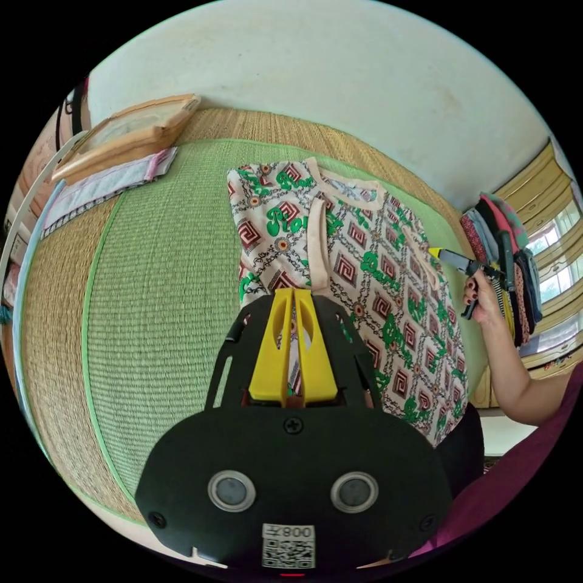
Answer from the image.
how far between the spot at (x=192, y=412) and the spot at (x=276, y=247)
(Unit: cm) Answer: Just about 23.0 centimeters.
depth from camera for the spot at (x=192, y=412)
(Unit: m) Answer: Roughly 0.146 meters from the viewpoint.
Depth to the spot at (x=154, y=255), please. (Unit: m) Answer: Around 0.177 meters.
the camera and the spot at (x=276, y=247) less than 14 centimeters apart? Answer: No
